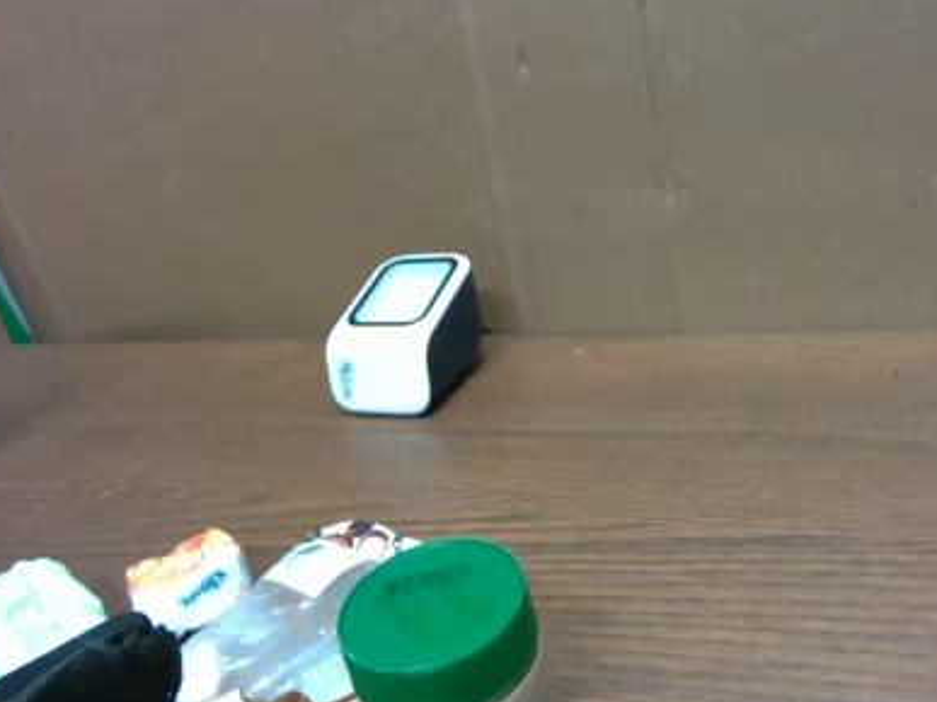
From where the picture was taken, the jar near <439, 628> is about 25.5 cm away.
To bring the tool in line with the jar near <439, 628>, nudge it left.
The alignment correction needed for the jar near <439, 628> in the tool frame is 4.7 cm to the left and 11.1 cm down.
